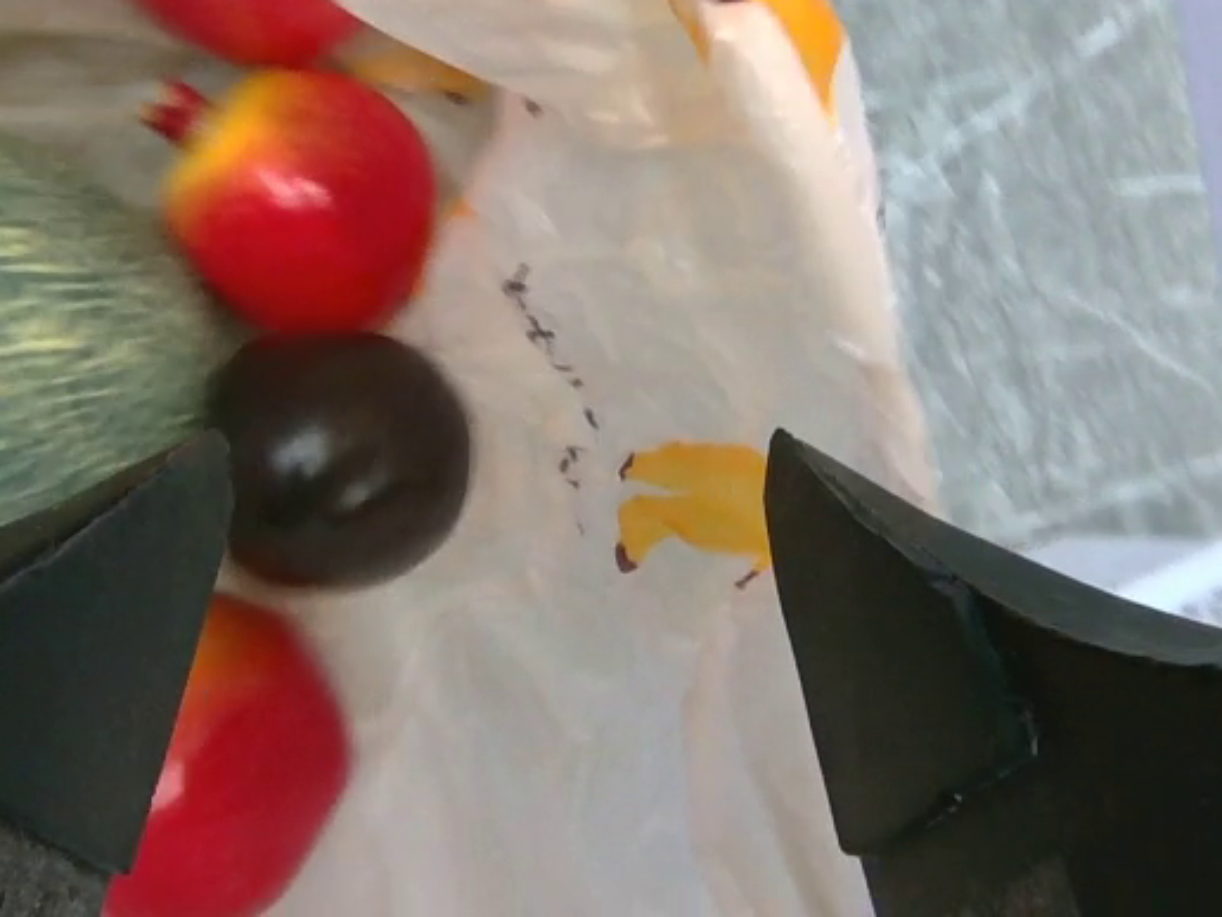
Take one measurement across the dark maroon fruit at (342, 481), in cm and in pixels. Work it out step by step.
Actual size: about 6.2 cm
Edge pixels: (335, 334), (348, 589)
Size in pixels = sqrt((348 - 335)^2 + (589 - 334)^2) = 255 px
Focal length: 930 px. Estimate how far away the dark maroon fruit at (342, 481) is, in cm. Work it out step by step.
Distance from the camera = focal length * actual size / size in pixels = 930 * 6.2 / 255 = 22.6 cm
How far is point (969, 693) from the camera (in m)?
0.080
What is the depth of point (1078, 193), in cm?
41.5
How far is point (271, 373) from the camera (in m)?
0.217
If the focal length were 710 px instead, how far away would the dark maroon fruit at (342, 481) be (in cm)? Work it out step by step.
Distance from the camera = focal length * actual size / size in pixels = 710 * 6.2 / 255 = 17.3 cm
